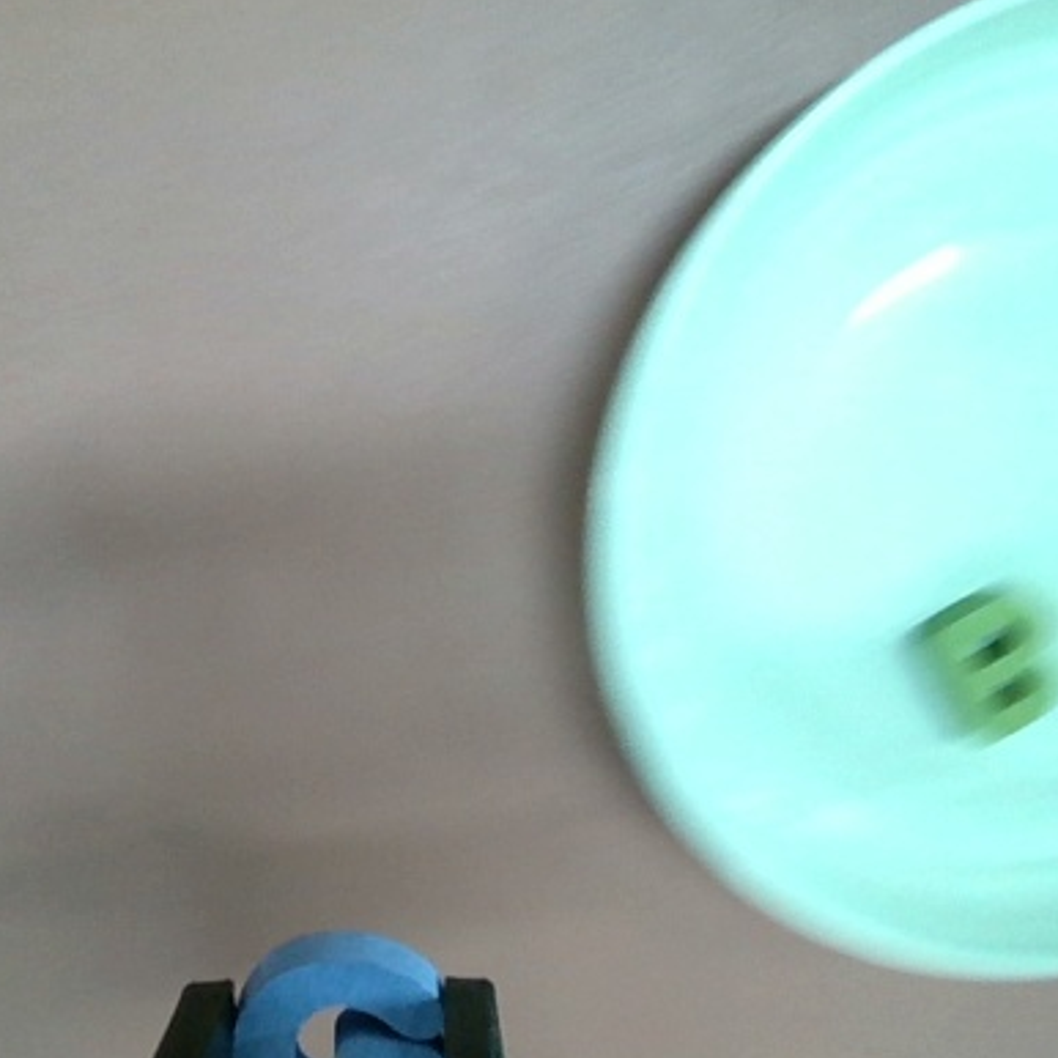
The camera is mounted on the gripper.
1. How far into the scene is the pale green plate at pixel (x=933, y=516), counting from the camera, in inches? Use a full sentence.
Relative to the camera, the pale green plate at pixel (x=933, y=516) sits at a depth of 8.9 inches.
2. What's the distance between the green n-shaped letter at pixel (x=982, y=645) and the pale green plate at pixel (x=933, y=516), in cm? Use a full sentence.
Between the green n-shaped letter at pixel (x=982, y=645) and the pale green plate at pixel (x=933, y=516), the distance is 3.1 centimetres.
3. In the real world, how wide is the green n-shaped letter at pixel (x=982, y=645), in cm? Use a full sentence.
The green n-shaped letter at pixel (x=982, y=645) has a width of 2.3 centimetres.
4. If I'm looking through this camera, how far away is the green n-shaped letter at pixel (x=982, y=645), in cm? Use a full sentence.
The range from the camera to the green n-shaped letter at pixel (x=982, y=645) is 23.1 centimetres.
